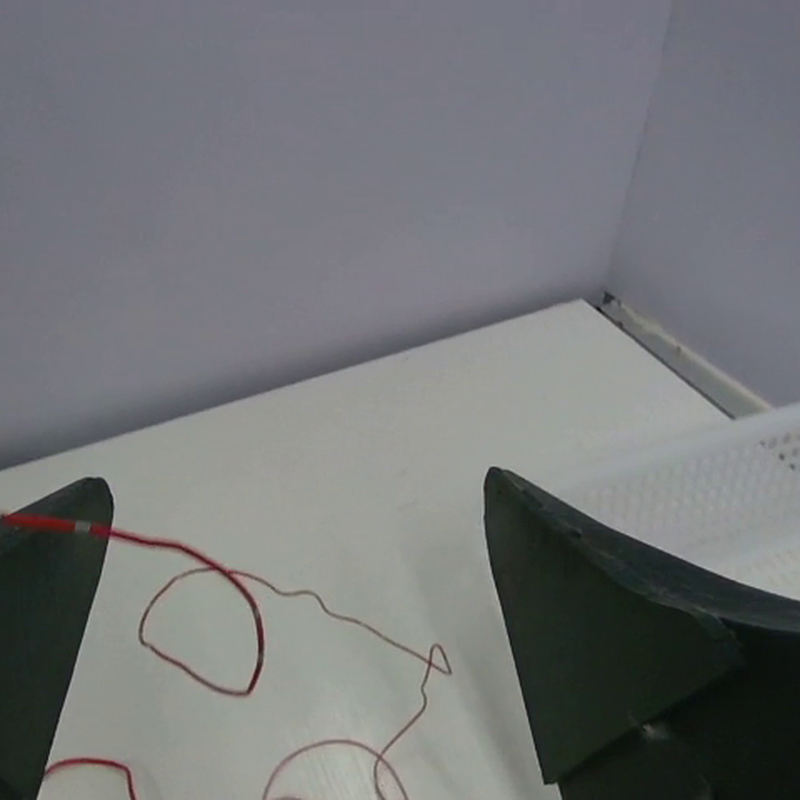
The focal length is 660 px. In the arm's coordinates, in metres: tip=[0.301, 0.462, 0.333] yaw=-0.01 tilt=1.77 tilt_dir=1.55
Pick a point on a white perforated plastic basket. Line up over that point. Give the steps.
White perforated plastic basket: at (742, 499)
Going straight down, the gripper lands: below the image
Error right in the image ≈ 0.286 m
Error up in the image ≈ 0.207 m
Image right, in the arm's axes = (cos(yaw), sin(yaw)) = (cos(-0.01), sin(-0.01)) = (1.000, -0.010)
Image up, in the arm's axes = (-sin(yaw), cos(yaw)) = (0.010, 1.000)
Move = error right * image right + error up * image up = 0.286 * (1.000, -0.010) + 0.207 * (0.010, 1.000) = (0.288, 0.204) m
New position = tip + move = (0.301, 0.462) + (0.288, 0.204) = (0.589, 0.666) m
Distance to move = sqrt(0.288^2 + 0.204^2) = 0.353 m
Lined up already (within 0.02 m)? 0.353 >= 0.02, so no
